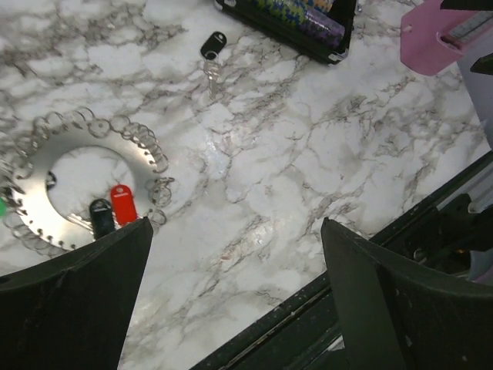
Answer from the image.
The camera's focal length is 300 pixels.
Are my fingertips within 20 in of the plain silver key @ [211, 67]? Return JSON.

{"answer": true}

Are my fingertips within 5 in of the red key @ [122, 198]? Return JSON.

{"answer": false}

